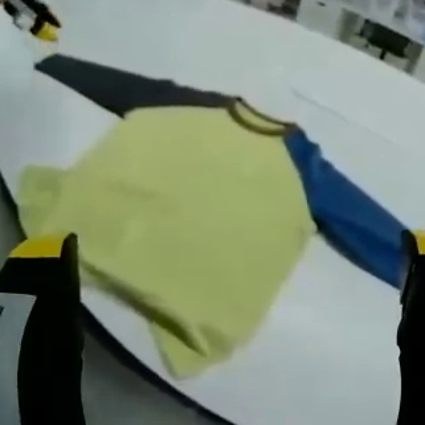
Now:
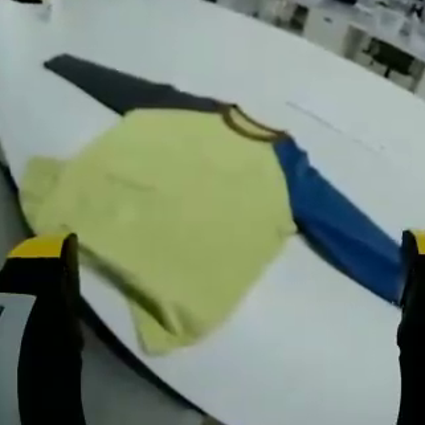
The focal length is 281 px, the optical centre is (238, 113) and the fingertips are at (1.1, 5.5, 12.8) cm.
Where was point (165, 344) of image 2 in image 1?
[193, 365]
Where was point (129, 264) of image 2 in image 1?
[145, 284]
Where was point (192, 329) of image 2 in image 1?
[220, 347]
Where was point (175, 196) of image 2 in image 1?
[186, 203]
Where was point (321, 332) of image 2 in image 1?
[350, 336]
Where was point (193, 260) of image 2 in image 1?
[213, 272]
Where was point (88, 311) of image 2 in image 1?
[104, 335]
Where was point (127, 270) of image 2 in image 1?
[144, 291]
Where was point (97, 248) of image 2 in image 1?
[109, 268]
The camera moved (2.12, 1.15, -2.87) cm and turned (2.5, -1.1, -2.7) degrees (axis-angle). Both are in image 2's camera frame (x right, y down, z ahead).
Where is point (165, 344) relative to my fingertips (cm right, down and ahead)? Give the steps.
Match in image 1: (193, 365)
Lens distortion: too large to triangulate
Depth ≈ 19.3 cm
Right of the camera ≈ -7.0 cm
Down from the camera ≈ 22.0 cm
Offset = (right, down, depth) - fingertips = (-7.0, 22.0, 19.3) - (1.1, 5.5, 12.8) = (-8.1, 16.5, 6.5) cm
Would closing now pinch that exact spot? no
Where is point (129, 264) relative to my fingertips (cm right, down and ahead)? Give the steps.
Match in image 1: (145, 284)
Lens distortion: too large to triangulate
Depth ≈ 24.9 cm
Right of the camera ≈ -11.5 cm
Down from the camera ≈ 15.9 cm
Offset = (right, down, depth) - fingertips = (-11.5, 15.9, 24.9) - (1.1, 5.5, 12.8) = (-12.6, 10.4, 12.1) cm
Would closing now pinch that exact spot? no
